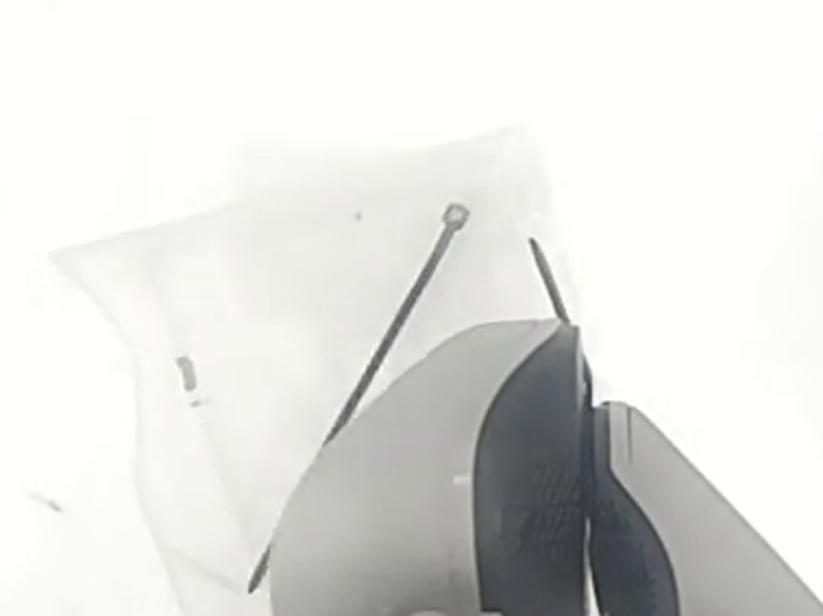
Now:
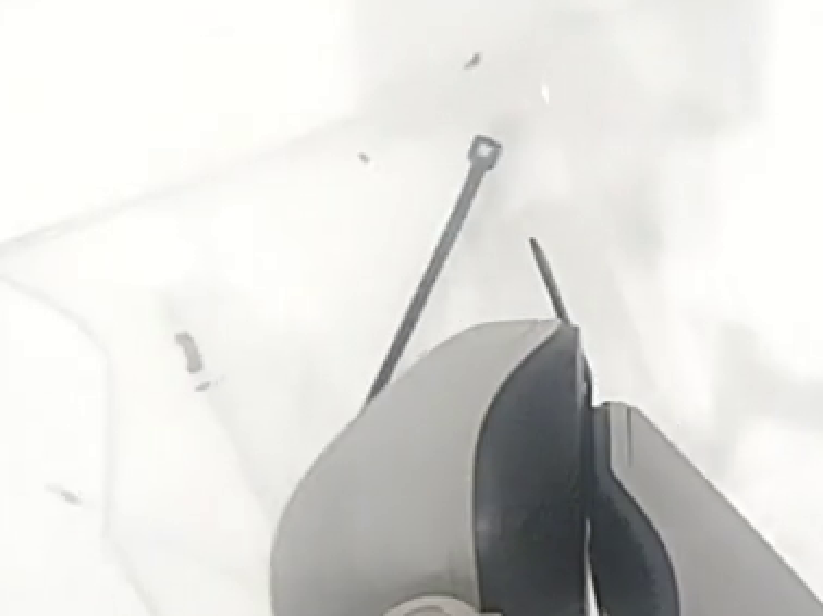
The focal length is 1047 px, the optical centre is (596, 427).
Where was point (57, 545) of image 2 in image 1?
[30, 551]
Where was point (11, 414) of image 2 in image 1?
[6, 426]
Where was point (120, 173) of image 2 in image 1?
[143, 218]
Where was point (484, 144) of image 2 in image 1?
[455, 210]
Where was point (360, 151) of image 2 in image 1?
[350, 211]
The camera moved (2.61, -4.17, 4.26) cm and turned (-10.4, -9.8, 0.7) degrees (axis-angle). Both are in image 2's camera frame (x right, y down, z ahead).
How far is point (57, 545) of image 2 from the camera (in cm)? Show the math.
Same point in image 1: (30, 551)
Lens distortion: too large to triangulate
Depth by eye ≈ 22.5 cm
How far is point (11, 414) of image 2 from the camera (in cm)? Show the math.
Same point in image 1: (6, 426)
Lens distortion: too large to triangulate
Depth by eye ≈ 21.4 cm
